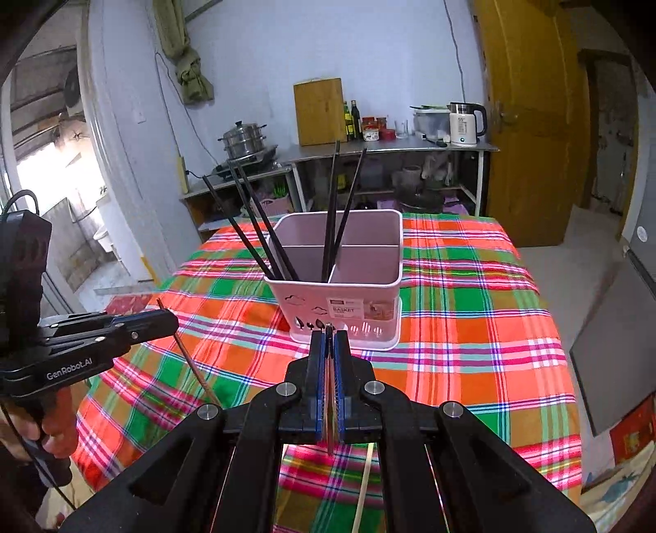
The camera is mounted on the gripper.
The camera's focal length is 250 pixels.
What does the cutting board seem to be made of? Wood, by the look of it.
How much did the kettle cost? The photo doesn't show the kettle's price, so I can't tell.
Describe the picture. A black gripper reaches over a table with a bright plaid cloth, where a pink plastic bin holds several dark sticks, with a kitchen counter, a pot and a yellowish-brown door behind.
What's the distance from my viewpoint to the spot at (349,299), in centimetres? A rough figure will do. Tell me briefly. Approximately 26 cm.
